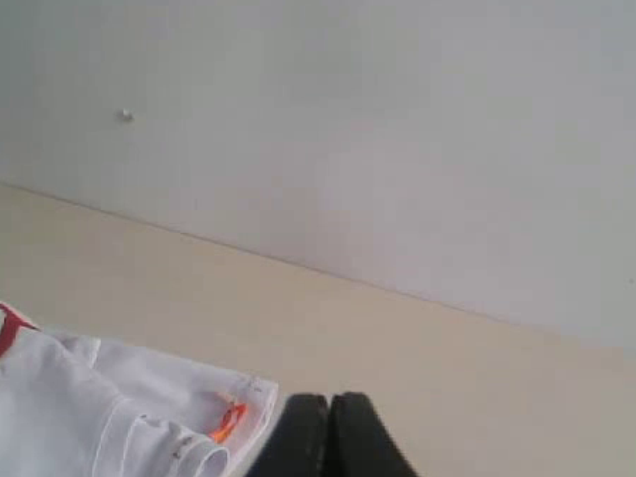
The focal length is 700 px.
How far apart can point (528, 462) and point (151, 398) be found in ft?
0.973

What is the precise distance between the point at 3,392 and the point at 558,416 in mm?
442

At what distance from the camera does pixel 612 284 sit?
0.665 meters

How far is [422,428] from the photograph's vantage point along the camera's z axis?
1.853ft

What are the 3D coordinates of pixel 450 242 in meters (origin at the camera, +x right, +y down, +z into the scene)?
(0.134, 0.004, 0.705)

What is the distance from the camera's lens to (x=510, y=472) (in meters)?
0.533

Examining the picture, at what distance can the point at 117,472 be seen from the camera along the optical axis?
1.511 ft

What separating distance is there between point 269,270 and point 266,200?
2.99 inches

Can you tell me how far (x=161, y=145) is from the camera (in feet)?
2.569

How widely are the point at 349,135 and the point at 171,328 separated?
0.254 metres

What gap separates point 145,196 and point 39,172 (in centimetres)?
14.8

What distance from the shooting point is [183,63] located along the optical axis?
729mm

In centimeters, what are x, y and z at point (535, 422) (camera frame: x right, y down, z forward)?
(18.3, 15.5, 58.7)

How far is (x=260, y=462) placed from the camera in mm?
91

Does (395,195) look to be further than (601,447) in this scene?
Yes

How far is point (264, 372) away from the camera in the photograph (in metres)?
0.603

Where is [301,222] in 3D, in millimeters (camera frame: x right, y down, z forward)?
(-18, -18, 757)

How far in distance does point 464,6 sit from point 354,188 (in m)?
0.205

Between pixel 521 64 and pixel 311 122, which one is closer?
pixel 521 64

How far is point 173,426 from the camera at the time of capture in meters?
0.485

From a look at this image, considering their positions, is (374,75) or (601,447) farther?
(374,75)
